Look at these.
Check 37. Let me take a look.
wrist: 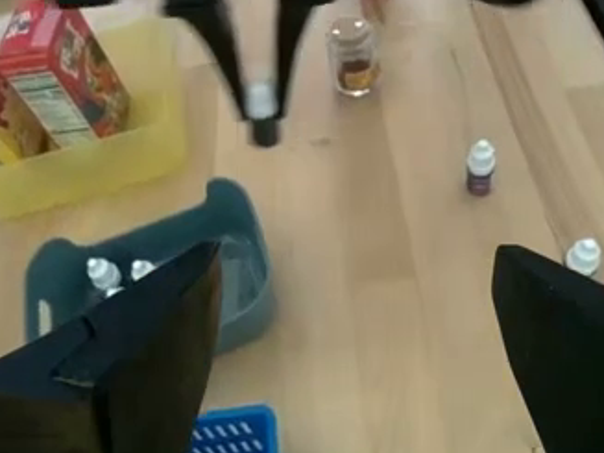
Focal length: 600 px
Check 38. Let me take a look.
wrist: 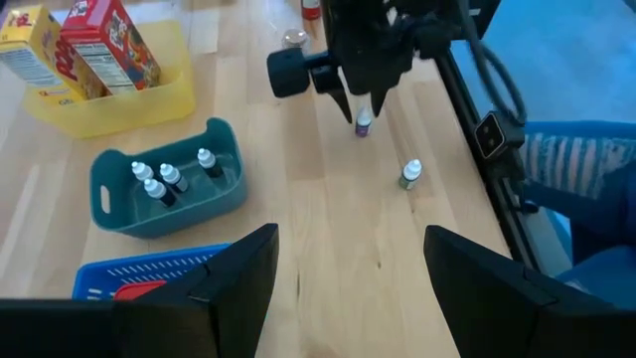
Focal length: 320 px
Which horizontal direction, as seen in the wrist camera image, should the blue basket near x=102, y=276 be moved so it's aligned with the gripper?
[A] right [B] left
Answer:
A
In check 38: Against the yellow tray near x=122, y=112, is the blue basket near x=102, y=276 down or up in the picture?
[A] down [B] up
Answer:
A
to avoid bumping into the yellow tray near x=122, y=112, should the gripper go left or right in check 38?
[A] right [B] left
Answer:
A
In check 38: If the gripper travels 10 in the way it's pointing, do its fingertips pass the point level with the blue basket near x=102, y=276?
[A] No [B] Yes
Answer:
B
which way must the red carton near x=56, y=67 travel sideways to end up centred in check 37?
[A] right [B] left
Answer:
A
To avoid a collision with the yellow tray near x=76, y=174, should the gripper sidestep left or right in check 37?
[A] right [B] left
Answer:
A
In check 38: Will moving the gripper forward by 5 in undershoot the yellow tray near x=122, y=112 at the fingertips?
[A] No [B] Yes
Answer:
B
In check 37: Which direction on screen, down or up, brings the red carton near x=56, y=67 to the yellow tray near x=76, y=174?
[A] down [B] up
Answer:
A
